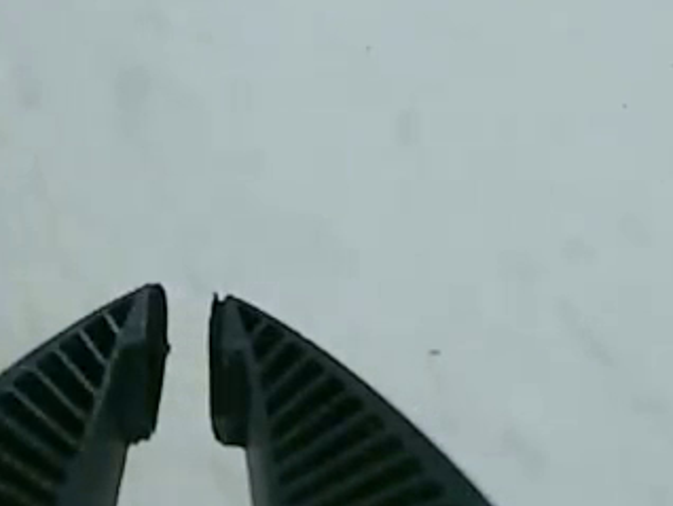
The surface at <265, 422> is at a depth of 0.11m.
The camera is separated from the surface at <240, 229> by 0.20m.
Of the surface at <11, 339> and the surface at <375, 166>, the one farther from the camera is the surface at <375, 166>.
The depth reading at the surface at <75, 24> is 0.22m.
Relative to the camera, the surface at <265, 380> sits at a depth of 0.12m.
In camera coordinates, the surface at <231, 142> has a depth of 0.21m.
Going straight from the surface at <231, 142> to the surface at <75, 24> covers 0.05m.
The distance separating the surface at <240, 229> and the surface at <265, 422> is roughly 0.09m.
